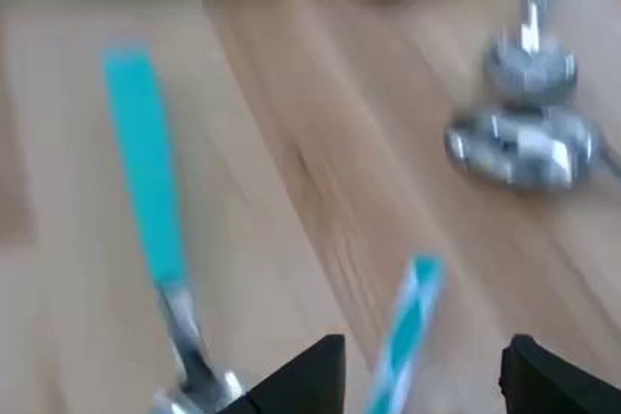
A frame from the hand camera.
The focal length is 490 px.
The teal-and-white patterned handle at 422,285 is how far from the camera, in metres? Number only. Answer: 0.165
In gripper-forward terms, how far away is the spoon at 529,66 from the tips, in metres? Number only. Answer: 0.124
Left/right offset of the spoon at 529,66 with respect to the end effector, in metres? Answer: right by 0.053
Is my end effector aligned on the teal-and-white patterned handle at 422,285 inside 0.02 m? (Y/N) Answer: Y
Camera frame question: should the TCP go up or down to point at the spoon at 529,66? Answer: up
